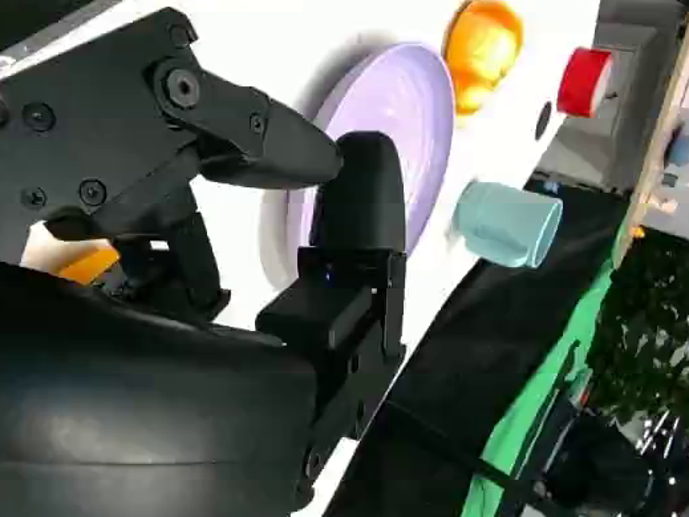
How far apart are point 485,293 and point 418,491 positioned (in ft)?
1.367

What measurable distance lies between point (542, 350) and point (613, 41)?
159.5 centimetres

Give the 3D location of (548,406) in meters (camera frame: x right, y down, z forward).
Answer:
(0.471, 0.341, 1.221)

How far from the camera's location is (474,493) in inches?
34.67

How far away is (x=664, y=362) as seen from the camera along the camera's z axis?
3972mm

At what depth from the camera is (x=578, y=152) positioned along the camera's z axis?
2322 millimetres

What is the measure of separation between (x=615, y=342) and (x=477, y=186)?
13.129 feet

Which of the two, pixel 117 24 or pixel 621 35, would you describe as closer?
pixel 117 24

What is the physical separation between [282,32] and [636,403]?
4.556 m

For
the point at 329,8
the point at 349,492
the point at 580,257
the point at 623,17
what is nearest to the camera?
the point at 329,8

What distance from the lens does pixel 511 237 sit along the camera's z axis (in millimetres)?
544

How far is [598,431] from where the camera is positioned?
3.235 m

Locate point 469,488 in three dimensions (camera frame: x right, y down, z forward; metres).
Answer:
(0.207, 0.382, 0.874)

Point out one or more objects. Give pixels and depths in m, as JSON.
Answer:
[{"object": "purple plate", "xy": [410, 112], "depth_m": 0.393}, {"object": "teal mug", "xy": [502, 221], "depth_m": 0.550}]

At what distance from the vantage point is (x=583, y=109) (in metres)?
0.754

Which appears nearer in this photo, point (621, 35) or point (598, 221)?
point (598, 221)

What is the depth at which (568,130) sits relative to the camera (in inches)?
90.43

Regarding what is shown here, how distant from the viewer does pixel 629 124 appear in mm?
2131
